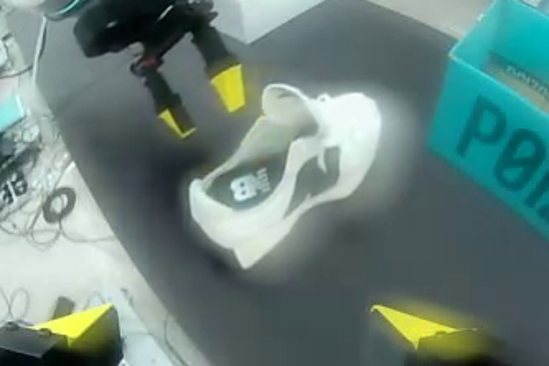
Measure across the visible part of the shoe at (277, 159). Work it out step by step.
Physical size ≈ 12.5 cm
Endpoints: (245, 135), (329, 200)
Size in pixels = √((329 − 245)² + (200 − 135)²) = 106 px
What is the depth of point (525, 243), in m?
0.34
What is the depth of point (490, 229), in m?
0.36
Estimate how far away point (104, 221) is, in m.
1.41
